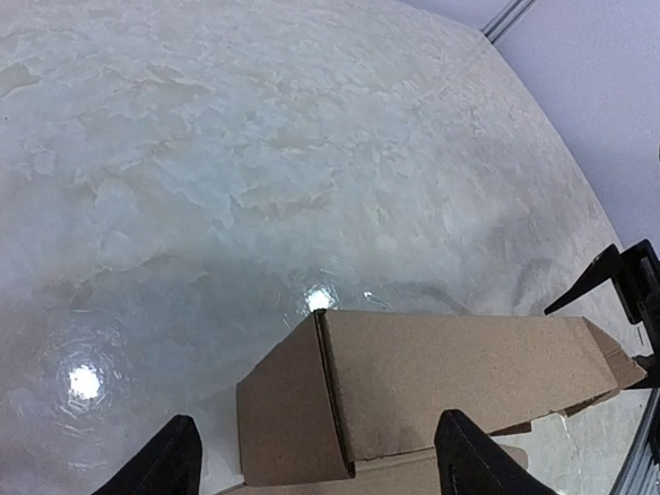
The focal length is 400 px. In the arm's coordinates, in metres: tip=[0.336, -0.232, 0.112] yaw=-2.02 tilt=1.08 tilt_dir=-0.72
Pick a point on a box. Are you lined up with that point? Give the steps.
Box: at (352, 393)
Where the gripper would land, going straight down: (222, 444)
Error right in the picture ~ 0.012 m
Error up in the picture ~ 0.011 m
Picture right, in the arm's axes = (cos(yaw), sin(yaw)) = (cos(-2.02), sin(-2.02)) = (-0.434, -0.901)
Picture up, in the arm's axes = (-sin(yaw), cos(yaw)) = (0.901, -0.434)
Move = error right * picture right + error up * picture up = 0.012 * (-0.434, -0.901) + 0.011 * (0.901, -0.434) = (0.005, -0.016) m
Goal = tip + move = (0.336, -0.232) + (0.005, -0.016) = (0.341, -0.248) m
Distance to move = sqrt(0.005**2 + (-0.016)**2) = 0.017 m
Lined up (within 0.02 m)? 0.017 < 0.02, so yes
